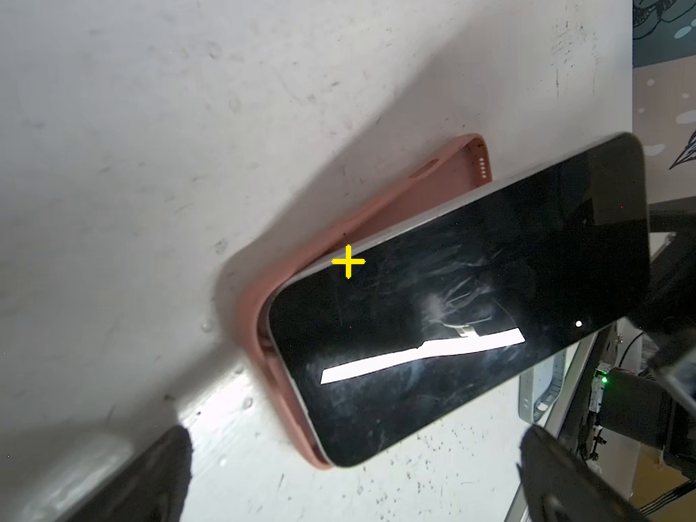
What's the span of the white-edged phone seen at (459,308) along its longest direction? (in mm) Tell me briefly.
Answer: Best guess, 146 mm.
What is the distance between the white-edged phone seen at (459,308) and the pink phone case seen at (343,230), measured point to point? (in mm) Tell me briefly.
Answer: Close to 47 mm.
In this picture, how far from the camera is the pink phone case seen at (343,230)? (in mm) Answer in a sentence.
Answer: I'd estimate 122 mm.
